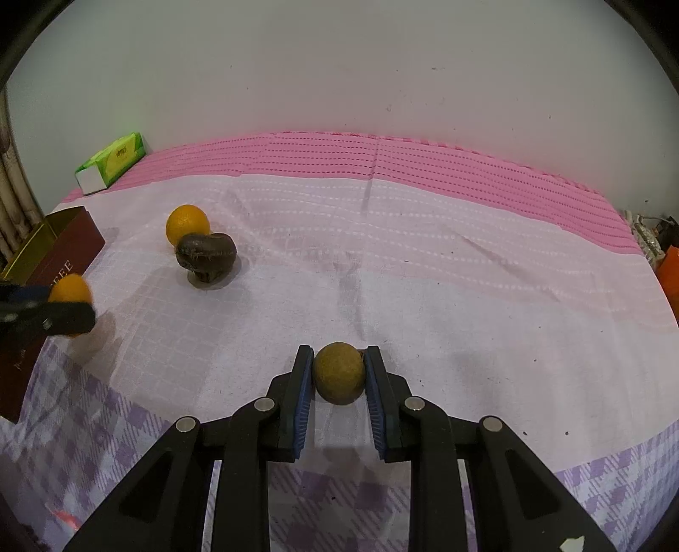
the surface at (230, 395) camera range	11.3 centimetres
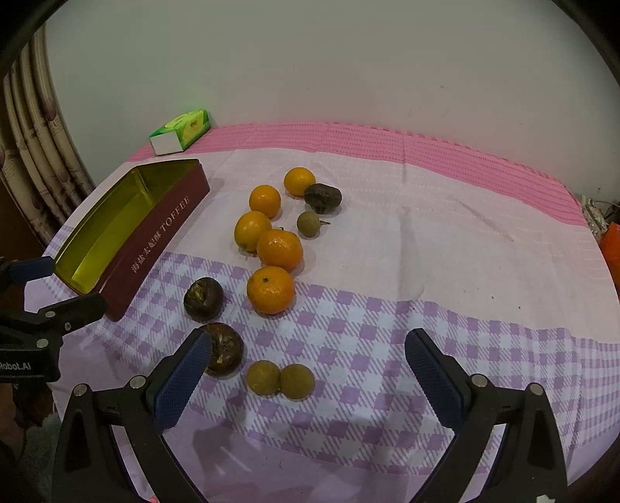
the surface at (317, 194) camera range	24.5 centimetres
